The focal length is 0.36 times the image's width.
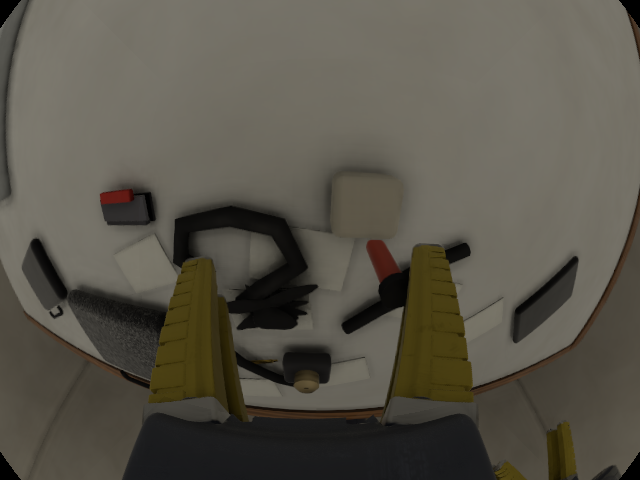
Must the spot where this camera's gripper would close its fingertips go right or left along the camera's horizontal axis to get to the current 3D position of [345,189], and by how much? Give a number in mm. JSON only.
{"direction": "right", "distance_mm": 25}

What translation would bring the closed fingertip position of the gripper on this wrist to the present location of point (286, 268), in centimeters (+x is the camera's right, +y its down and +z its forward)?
(-2.9, 0.4, 8.7)

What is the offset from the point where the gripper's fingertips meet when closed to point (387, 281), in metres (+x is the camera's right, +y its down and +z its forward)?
(0.039, -0.004, -0.032)

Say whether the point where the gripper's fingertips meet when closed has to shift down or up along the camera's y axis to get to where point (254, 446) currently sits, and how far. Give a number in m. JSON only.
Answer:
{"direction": "down", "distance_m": 0.021}

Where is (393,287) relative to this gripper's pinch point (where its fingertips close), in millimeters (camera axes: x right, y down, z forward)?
(42, -1, -33)

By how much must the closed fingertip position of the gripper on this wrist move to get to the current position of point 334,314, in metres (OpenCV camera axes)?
(0.023, 0.071, 0.144)

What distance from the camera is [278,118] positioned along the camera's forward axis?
190 mm

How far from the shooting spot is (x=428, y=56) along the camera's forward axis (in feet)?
0.524

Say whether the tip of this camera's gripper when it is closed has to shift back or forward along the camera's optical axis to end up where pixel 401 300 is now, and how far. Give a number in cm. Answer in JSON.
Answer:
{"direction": "back", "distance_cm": 2.9}

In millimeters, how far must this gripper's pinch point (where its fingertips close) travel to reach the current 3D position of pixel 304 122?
142

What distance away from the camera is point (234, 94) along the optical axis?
178mm

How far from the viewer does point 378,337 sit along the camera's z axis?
1.022 ft

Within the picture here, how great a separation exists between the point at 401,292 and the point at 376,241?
54 millimetres

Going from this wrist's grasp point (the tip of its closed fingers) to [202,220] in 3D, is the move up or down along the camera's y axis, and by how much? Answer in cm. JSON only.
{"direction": "up", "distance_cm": 4.5}

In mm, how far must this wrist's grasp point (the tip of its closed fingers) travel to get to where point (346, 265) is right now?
114

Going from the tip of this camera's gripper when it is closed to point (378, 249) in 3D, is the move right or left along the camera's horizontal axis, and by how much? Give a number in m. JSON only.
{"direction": "right", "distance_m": 0.043}

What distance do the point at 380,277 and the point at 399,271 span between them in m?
0.012

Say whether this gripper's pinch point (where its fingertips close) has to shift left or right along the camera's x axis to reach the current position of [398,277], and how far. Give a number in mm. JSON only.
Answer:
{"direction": "right", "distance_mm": 44}

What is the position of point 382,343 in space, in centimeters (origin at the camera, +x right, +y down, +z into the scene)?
(9.5, 15.7, 31.8)
